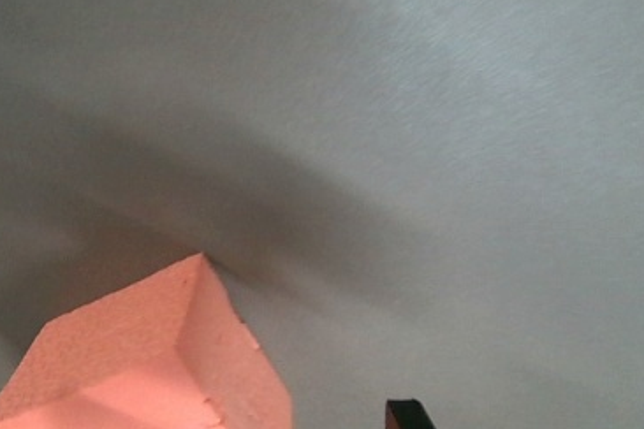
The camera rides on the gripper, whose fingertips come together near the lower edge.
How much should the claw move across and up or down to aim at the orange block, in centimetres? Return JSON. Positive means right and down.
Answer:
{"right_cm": -1.0, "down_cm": -0.4}
